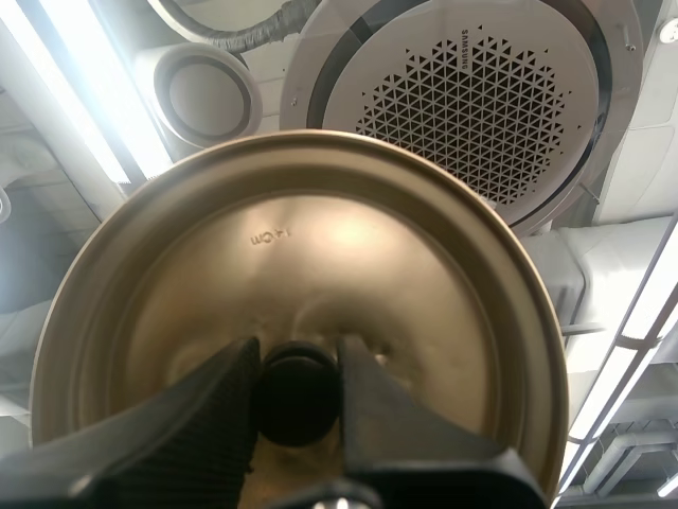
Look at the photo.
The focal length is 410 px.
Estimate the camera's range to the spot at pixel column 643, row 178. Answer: 177.7 centimetres.
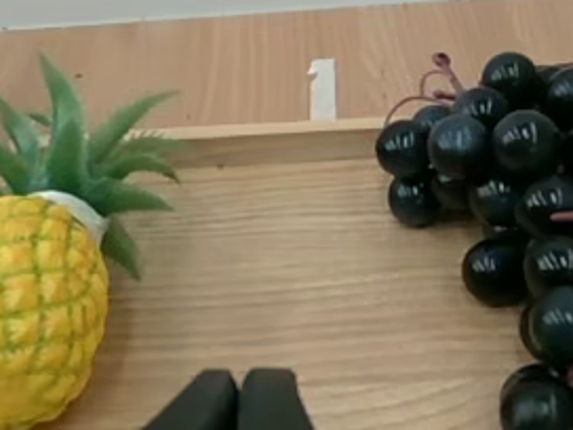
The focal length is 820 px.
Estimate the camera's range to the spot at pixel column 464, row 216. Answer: 30.3 centimetres.
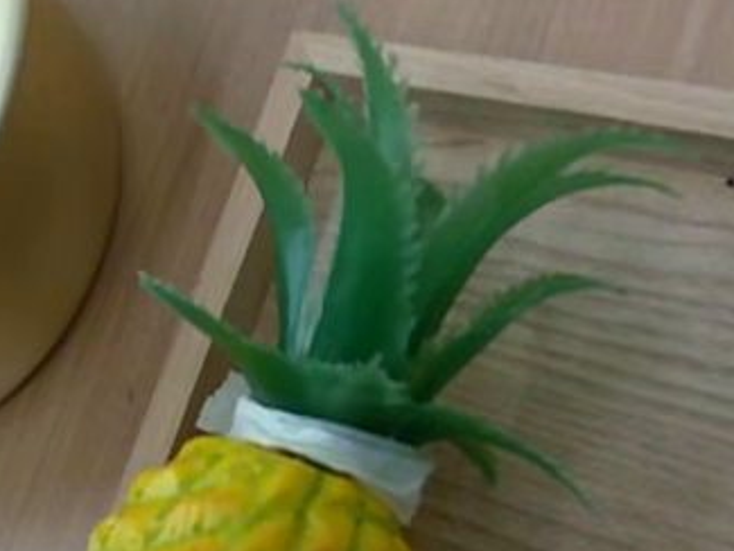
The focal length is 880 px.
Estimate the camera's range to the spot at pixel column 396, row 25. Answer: 20.9 centimetres.
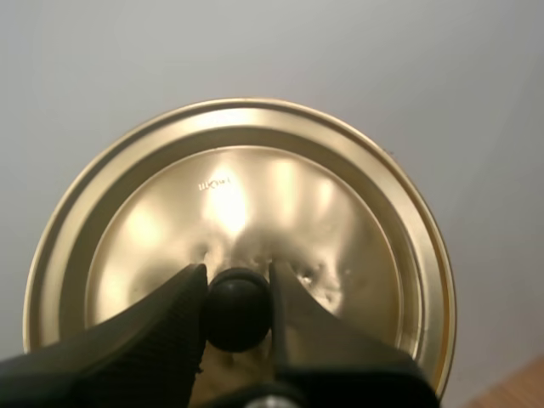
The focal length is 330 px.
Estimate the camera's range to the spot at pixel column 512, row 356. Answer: 49.4 centimetres.
